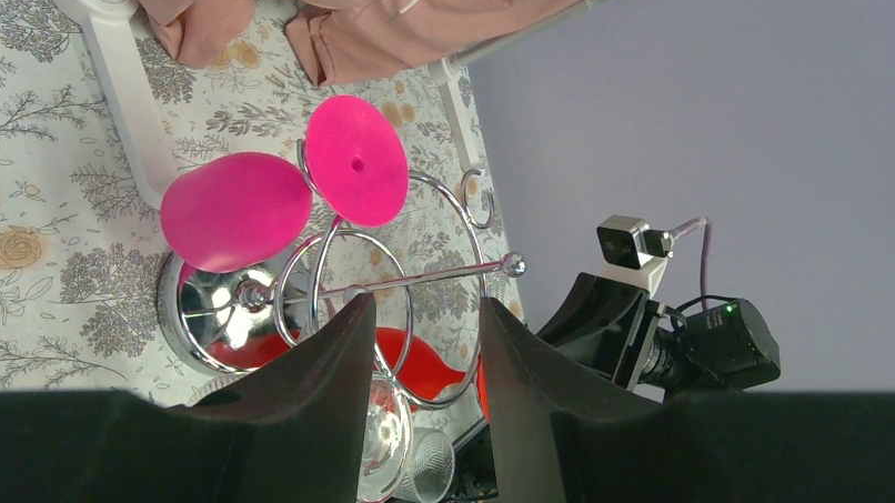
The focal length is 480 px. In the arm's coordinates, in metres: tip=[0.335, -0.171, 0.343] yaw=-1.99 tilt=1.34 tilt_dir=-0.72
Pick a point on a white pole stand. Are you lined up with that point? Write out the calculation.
White pole stand: pixel (98, 2)
Spot straight below the gripper: (73, 355)
Offset right in the image ≈ -0.049 m (measured in the arm's xy plane; from this camera angle, the point appears right of the landing spot)
Offset up in the image ≈ 0.266 m
Image right, in the arm's axes = (cos(yaw), sin(yaw)) = (cos(-1.99), sin(-1.99)) = (-0.407, -0.913)
Image up, in the arm's axes = (-sin(yaw), cos(yaw)) = (0.913, -0.407)
Move = offset right * image right + offset up * image up = -0.049 * (-0.407, -0.913) + 0.266 * (0.913, -0.407) = (0.263, -0.064) m
New position = tip + move = (0.335, -0.171) + (0.263, -0.064) = (0.598, -0.235) m
Distance to move = sqrt(0.263^2 + (-0.064)^2) = 0.271 m
Lined up (within 0.02 m)? 0.271 >= 0.02, so no
